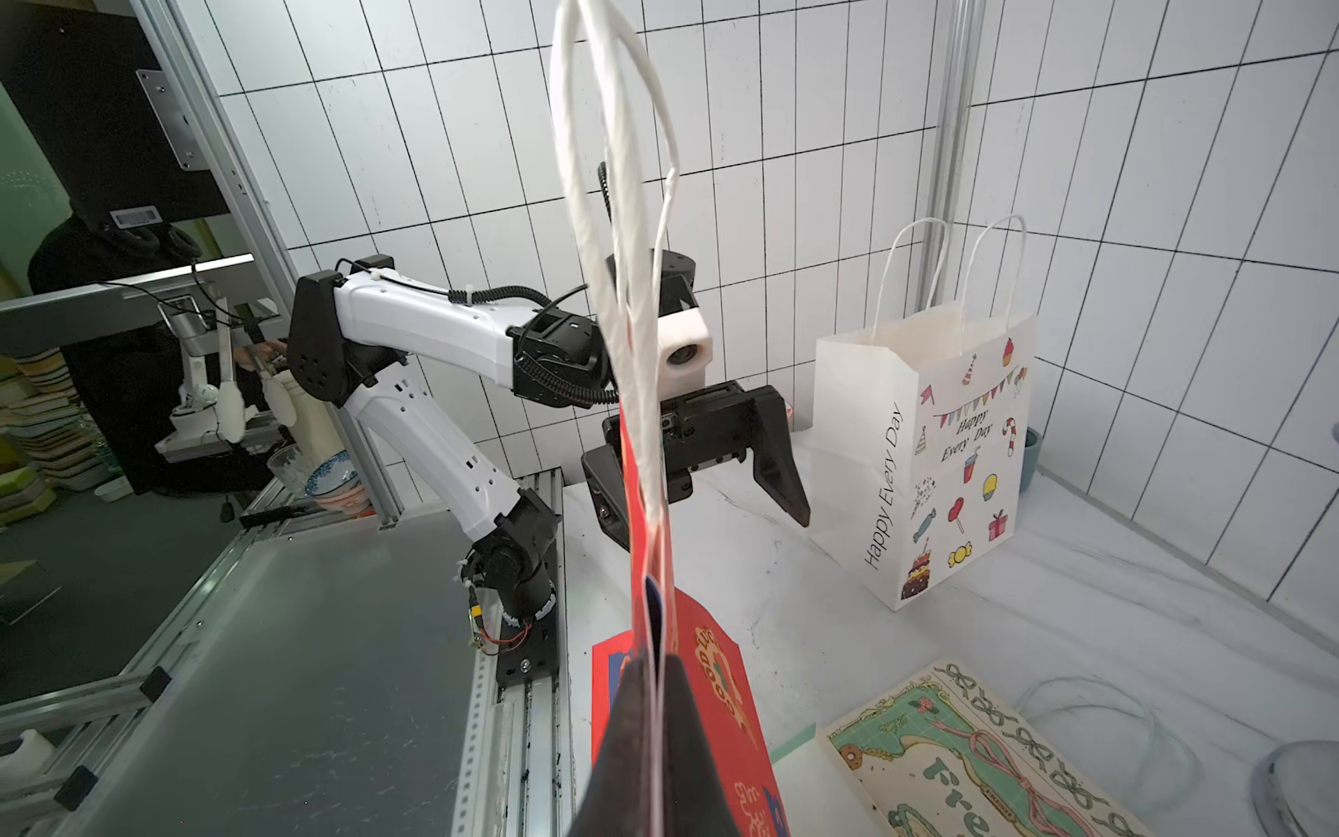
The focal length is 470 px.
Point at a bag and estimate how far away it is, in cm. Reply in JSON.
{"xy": [923, 381], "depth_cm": 41.4}
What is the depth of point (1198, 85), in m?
0.458
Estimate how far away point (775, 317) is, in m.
0.820
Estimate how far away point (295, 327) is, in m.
0.430
